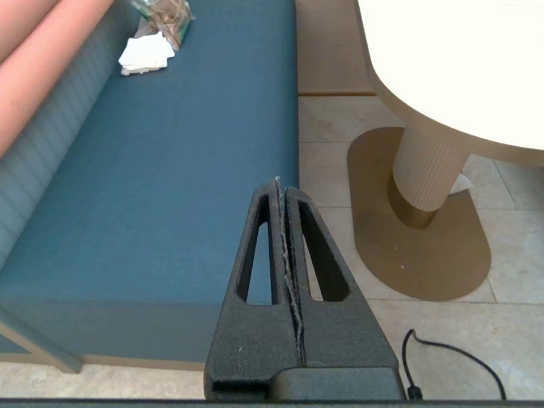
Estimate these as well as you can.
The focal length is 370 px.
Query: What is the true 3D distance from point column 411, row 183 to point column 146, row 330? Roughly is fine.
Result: 33 inches
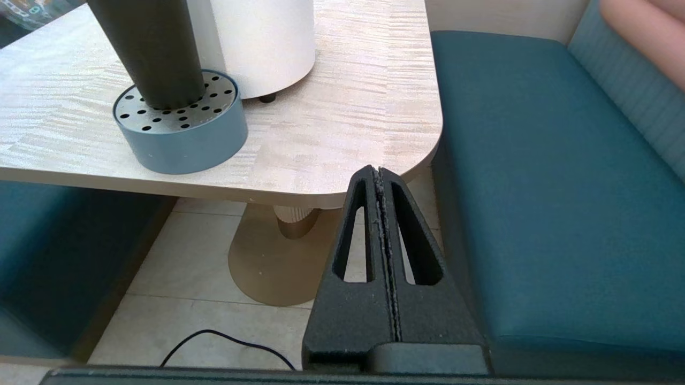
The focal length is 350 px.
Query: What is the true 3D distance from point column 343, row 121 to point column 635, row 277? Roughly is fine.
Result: 23 inches
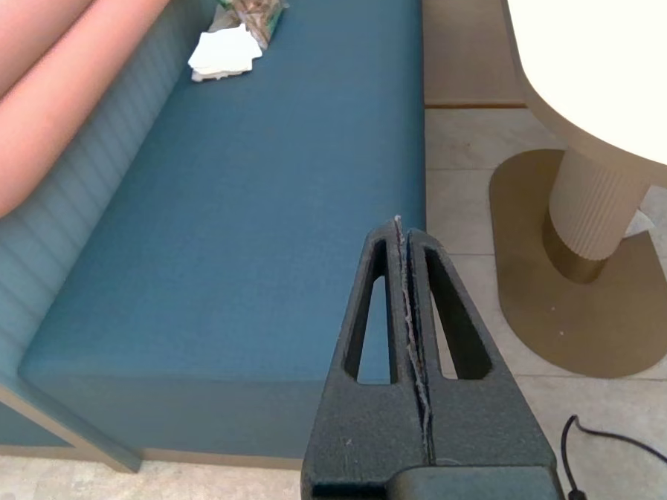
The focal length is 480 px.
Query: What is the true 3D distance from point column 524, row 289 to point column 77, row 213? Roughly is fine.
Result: 39 inches
